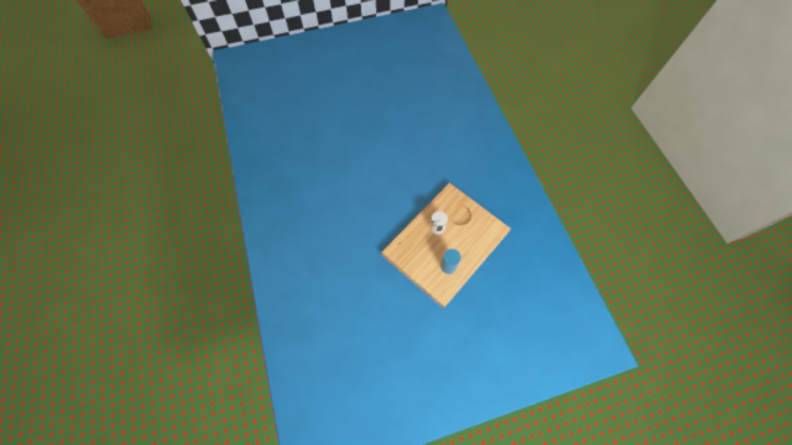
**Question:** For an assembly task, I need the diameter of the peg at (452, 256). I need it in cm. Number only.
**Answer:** 3.0

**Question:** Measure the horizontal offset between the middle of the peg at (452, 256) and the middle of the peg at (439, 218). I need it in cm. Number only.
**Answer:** 8.1

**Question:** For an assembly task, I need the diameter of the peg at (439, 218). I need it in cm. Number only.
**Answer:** 3.0

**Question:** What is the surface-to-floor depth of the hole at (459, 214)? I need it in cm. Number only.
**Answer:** 1.0

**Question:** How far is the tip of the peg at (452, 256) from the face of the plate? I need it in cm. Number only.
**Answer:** 5.2

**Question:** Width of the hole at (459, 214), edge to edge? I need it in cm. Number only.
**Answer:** 4.8

